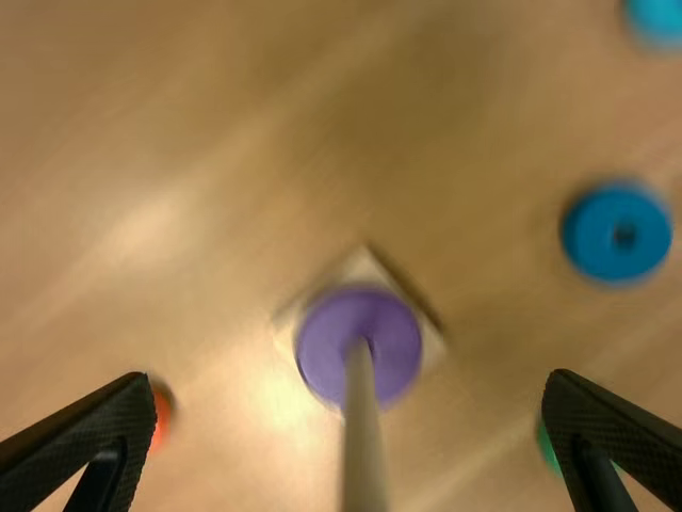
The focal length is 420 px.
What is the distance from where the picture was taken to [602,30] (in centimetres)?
27.3

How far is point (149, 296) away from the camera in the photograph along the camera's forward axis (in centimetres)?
28.5

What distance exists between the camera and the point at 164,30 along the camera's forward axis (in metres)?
0.271

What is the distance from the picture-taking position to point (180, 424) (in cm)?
29.2

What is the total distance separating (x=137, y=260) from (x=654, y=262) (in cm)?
34.0

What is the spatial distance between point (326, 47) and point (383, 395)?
8.81 inches

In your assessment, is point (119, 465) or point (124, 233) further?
point (124, 233)

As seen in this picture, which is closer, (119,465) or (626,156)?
(119,465)

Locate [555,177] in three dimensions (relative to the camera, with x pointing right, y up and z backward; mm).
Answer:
(143, 52, -280)

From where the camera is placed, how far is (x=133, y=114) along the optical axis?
0.903 ft

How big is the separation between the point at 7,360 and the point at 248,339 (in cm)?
16.9

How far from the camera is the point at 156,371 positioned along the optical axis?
0.289 meters

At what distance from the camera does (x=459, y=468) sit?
295 mm

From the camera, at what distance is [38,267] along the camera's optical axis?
0.928 feet

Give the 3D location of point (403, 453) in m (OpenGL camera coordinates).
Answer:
(0.042, -0.142, -0.294)

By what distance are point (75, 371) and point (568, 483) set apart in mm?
317

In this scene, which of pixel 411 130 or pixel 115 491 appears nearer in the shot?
pixel 115 491
